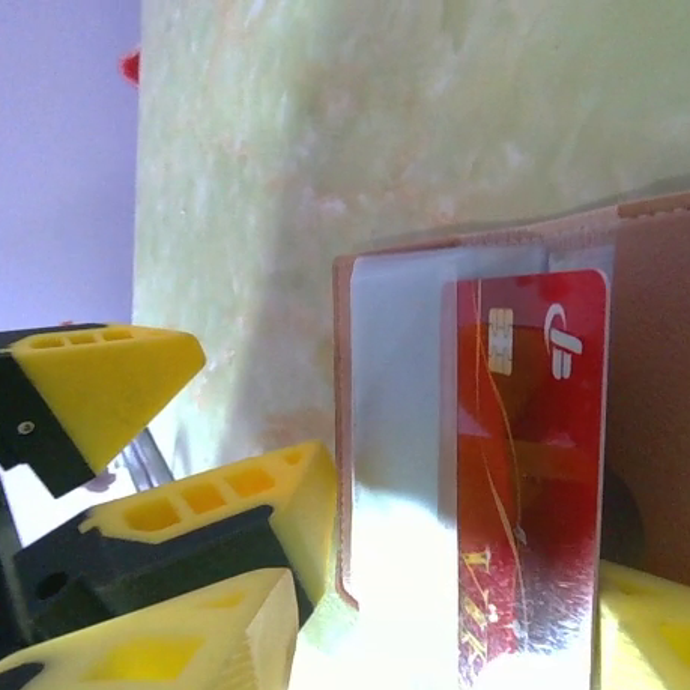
Judging from the image, the red credit card is about 0.06 meters long.
